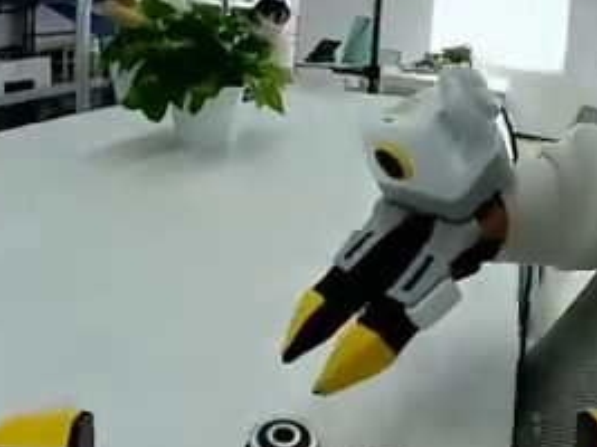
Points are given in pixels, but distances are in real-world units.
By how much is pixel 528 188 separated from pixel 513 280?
21.8 centimetres

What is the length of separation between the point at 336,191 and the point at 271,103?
0.245 meters

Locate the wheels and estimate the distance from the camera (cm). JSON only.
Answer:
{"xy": [282, 445], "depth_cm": 25.3}

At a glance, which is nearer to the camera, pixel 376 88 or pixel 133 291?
pixel 133 291

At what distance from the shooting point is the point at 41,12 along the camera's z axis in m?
2.513

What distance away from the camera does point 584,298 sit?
0.324 metres

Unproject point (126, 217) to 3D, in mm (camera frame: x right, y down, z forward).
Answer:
(-229, -6, 601)

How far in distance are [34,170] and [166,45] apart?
33.3 centimetres

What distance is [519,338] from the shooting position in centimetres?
38.7

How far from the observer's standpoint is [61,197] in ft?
2.147

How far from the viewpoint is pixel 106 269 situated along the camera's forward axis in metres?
0.471

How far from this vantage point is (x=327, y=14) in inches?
221.34

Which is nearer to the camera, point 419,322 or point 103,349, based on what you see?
point 419,322

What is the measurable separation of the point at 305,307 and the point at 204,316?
139 mm

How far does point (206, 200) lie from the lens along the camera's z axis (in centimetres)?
67.2

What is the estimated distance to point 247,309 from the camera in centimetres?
42.1

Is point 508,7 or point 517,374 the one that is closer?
point 517,374

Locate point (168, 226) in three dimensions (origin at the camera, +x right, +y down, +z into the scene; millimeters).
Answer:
(-163, 5, 579)
